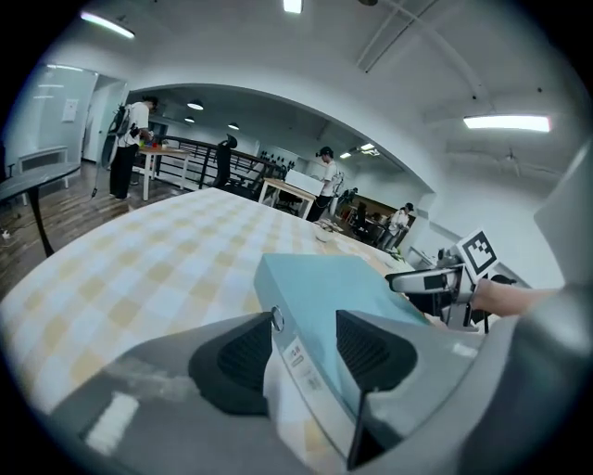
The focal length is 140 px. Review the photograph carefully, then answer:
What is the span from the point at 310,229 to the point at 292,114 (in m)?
6.331

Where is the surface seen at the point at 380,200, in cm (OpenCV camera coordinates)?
(270.1, -144.7, 437.4)

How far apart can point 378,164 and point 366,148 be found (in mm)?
1551

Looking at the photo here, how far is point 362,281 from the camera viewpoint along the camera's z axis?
22.3 centimetres

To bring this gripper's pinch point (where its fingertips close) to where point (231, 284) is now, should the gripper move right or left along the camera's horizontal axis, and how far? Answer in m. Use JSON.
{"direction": "left", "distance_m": 0.110}

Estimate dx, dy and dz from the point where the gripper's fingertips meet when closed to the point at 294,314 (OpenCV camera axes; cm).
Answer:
(-1.5, 1.2, 0.8)

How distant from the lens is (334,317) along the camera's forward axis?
0.133m

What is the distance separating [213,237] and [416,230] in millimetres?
3816

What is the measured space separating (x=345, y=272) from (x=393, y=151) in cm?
297.4

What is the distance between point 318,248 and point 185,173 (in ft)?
9.990

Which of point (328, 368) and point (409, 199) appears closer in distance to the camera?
point (328, 368)

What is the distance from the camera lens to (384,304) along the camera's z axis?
18.6cm

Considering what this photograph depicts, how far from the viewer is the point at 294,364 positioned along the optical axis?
103mm

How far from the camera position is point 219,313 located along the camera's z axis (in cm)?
13.9

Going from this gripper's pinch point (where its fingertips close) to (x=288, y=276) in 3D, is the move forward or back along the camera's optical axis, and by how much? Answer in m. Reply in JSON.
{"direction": "forward", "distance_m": 0.052}

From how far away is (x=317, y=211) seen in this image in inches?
101.86

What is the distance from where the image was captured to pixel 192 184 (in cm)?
239.4

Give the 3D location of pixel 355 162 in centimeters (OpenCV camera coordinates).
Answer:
(236.1, -355.5, 551.8)

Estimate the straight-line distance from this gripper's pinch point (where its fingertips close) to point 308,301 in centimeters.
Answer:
3.0

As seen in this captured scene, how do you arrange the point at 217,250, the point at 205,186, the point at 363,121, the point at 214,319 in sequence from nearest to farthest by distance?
1. the point at 214,319
2. the point at 217,250
3. the point at 363,121
4. the point at 205,186

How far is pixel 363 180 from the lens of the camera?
18.604ft

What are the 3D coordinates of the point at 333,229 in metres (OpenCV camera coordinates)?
(0.102, -0.043, 0.454)

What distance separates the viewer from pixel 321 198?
8.012ft

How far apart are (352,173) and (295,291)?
22.378ft

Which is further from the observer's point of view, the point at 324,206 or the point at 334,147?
the point at 334,147

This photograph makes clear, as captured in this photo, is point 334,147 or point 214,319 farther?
point 334,147

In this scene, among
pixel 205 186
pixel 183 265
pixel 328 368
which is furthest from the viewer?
pixel 205 186
